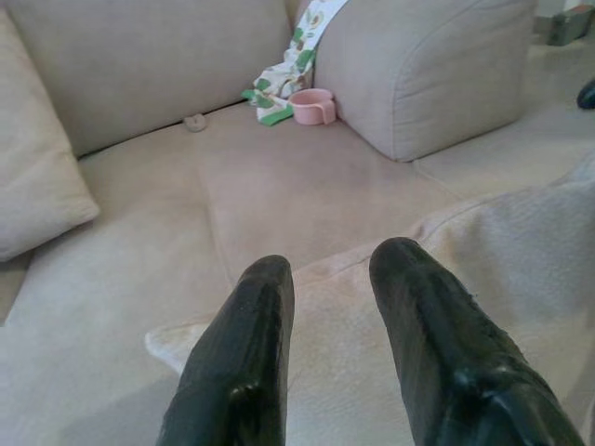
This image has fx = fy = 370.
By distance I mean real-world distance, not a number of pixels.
Point column 279, row 155 and point column 402, row 167 are 188 mm apart.
The camera sees point column 402, row 167 at a depth of 494 mm.
From the camera's viewpoint, the closer of point column 518, row 251 and point column 475, row 149 is point column 518, row 251.
The straight-line distance between point column 475, row 149 and point column 278, row 46 is 497 mm.
Between point column 282, row 19 and point column 279, row 155, the one lying at greater depth is point column 282, row 19.
